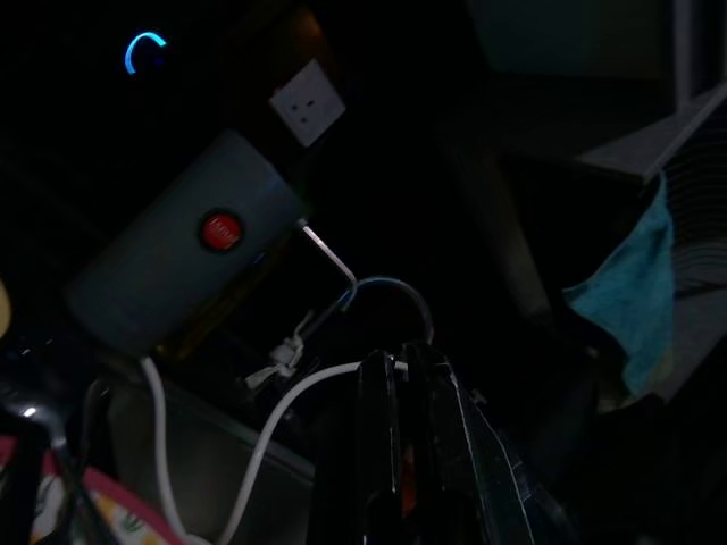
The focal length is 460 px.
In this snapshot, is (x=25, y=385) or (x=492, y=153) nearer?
(x=25, y=385)

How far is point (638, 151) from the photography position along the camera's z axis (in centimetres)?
49.2

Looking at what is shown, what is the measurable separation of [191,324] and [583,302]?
48.2 centimetres

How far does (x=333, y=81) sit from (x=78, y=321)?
0.439 meters

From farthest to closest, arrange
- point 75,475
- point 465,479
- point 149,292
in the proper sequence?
point 149,292
point 75,475
point 465,479

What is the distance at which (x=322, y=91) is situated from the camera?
0.638 m

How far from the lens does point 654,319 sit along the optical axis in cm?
59.2

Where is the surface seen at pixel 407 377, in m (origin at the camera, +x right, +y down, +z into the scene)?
(0.009, 0.024, 0.103)

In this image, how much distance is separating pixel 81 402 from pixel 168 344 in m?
0.268

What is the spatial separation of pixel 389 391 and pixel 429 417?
0.037 ft

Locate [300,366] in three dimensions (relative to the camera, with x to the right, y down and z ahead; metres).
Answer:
(-0.106, 0.145, 0.706)

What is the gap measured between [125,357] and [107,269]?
0.096m

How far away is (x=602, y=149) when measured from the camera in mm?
523

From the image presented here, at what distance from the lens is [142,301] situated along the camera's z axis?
0.457 metres

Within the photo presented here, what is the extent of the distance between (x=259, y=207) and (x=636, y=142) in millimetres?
415

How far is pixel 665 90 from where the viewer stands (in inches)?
18.84

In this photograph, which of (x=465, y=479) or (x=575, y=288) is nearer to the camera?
(x=465, y=479)

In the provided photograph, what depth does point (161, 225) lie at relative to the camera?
0.461 m

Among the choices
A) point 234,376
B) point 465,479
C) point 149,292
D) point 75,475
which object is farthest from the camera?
point 234,376

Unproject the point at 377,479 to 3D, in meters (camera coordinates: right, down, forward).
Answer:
(0.001, 0.031, 0.068)

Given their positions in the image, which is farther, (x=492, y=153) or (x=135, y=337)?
(x=492, y=153)

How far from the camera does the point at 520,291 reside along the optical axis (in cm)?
96.6

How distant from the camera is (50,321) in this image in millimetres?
404
